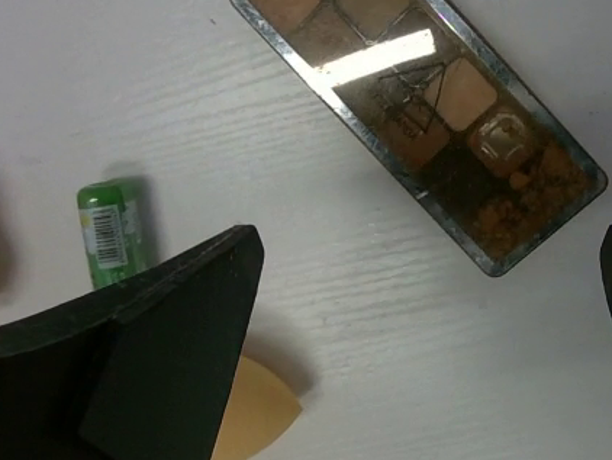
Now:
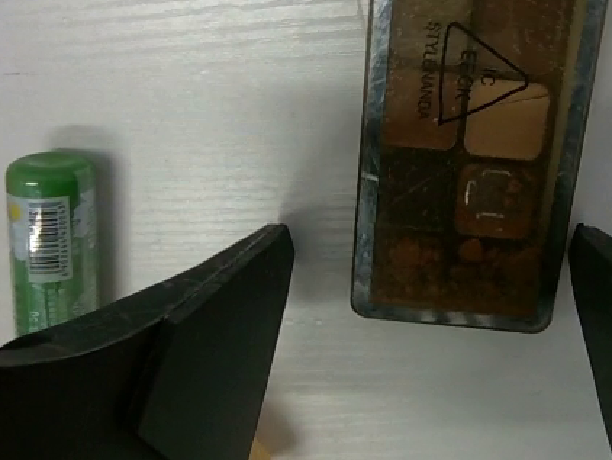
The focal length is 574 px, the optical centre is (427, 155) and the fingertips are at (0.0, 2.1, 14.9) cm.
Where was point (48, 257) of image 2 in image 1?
[109, 249]
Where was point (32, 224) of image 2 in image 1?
[95, 226]
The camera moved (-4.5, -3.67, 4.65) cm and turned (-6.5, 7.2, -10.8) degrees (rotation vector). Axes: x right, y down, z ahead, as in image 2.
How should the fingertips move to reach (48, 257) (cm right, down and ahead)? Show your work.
Same point in image 1: (109, 249)
Lens distortion: small
Without the rotation = (109, 249) rotated by (6.5, -7.2, 10.8) degrees = (3, 116)
Shift in y = 116 - 257 = -141 px
Pixels from centre = 116 - 155 = -39 px
Depth = (focal length · move down - pixels from centre · move ahead) / shift = (574 · (-3.67) - (-39) · 4.65) / (-141) = (-2106.58 - (-181.35)) / (-141) = -1925.23 / (-141) = 13.7 cm
Right of the camera ≈ -9.2 cm
Down from the camera ≈ 2.5 cm
From the fingertips = (right, down, depth) - fingertips = (-9.2, 2.5, 13.7) - (0.0, 2.1, 14.9) = (-9.2, 0.4, -1.2) cm
Is that point where the fingertips would close? no
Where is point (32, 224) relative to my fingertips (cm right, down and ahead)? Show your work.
Same point in image 1: (95, 226)
Lens distortion: small
Without the rotation = (95, 226) rotated by (6.5, -7.2, 10.8) degrees = (-10, 88)
Shift in y = 88 - 224 = -136 px
Pixels from centre = 88 - 155 = -67 px
Depth = (focal length · move down - pixels from centre · move ahead) / shift = (574 · (-3.67) - (-67) · 4.65) / (-136) = (-2106.58 - (-311.55)) / (-136) = -1795.03 / (-136) = 13.2 cm
Right of the camera = (x - centre x) · depth / focal length = (32 - 427) · 13.2 / 574 = -9.1 cm
Down from the camera = (y - centre y) · depth / focal length = (224 - 155) · 13.2 / 574 = 1.6 cm
From the fingertips = (right, down, depth) - fingertips = (-9.1, 1.6, 13.2) - (0.0, 2.1, 14.9) = (-9.1, -0.5, -1.7) cm
Is that point where the fingertips would close? no
